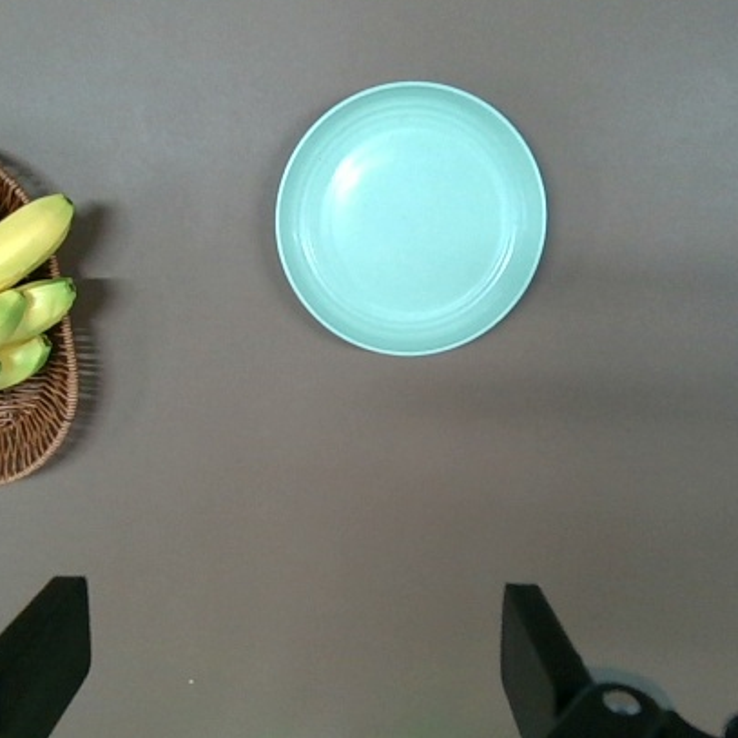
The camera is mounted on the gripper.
Question: What is the fingertip distance to the plate at (412,216) (centimetres)? Roughly is fine.
Answer: roughly 41 centimetres

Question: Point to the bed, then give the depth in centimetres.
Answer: I don't see a bed.

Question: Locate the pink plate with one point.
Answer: This image doesn't seem to have a pink plate in it.

